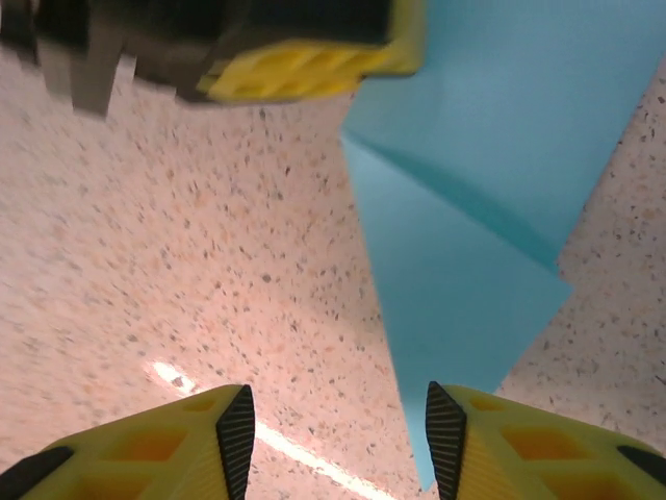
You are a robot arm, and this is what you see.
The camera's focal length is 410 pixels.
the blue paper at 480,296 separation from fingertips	6.3 cm
